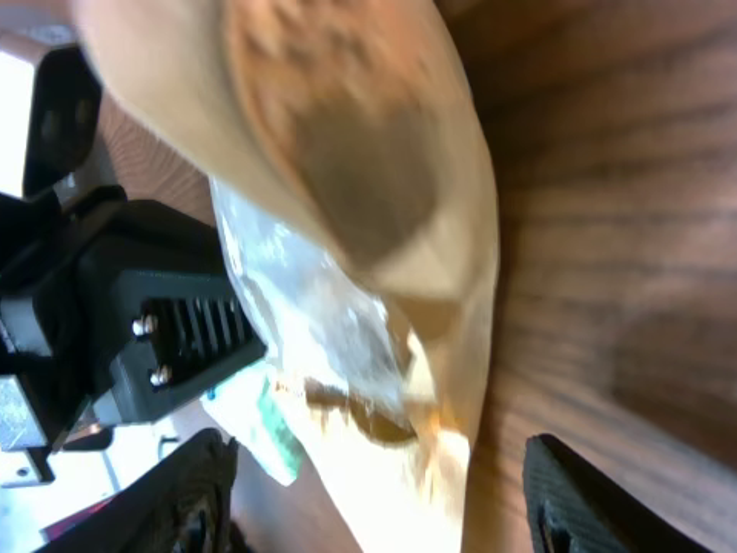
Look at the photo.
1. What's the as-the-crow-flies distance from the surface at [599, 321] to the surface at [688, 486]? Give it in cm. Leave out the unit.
3.4
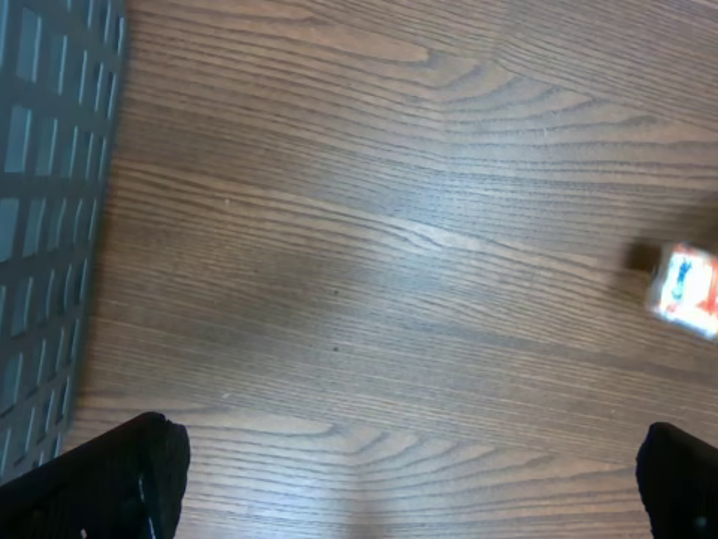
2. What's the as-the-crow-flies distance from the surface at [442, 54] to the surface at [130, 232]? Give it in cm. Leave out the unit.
25.1
